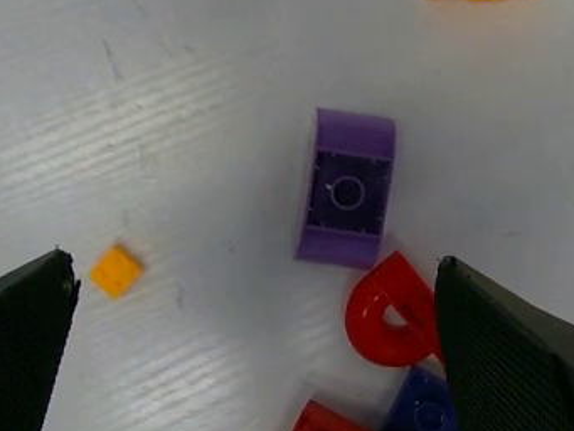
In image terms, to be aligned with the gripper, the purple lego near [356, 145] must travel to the left.
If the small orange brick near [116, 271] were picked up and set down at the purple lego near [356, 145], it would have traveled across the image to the right.
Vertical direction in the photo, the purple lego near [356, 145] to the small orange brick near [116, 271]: down.
